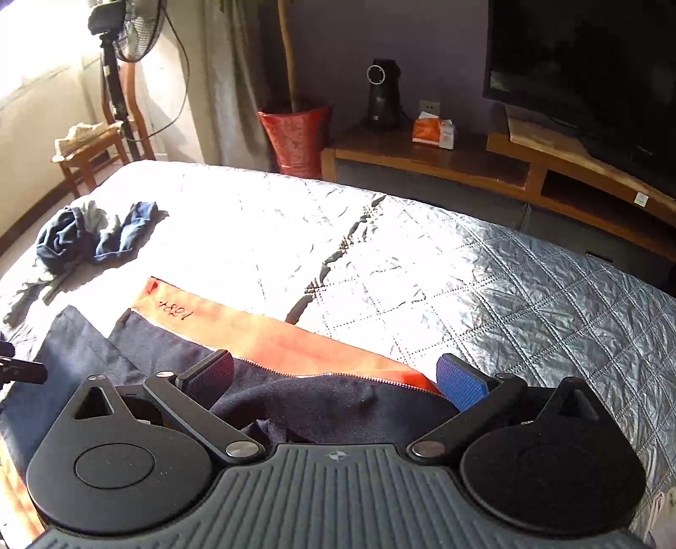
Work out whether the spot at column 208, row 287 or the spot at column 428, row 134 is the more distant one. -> Farther: the spot at column 428, row 134
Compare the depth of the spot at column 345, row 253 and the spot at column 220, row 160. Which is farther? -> the spot at column 220, row 160
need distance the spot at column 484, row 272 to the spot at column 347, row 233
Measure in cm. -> Straight line: 16.3cm.
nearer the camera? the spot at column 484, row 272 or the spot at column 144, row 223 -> The nearer one is the spot at column 484, row 272.
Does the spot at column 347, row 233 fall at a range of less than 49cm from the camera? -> Yes
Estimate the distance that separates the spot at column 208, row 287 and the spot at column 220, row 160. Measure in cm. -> approx 103.9cm
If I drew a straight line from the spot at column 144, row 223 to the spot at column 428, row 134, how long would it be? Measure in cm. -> I get 80.6cm.
